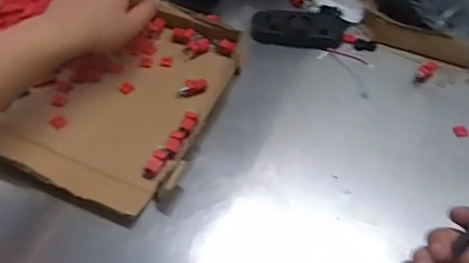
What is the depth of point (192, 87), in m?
0.536
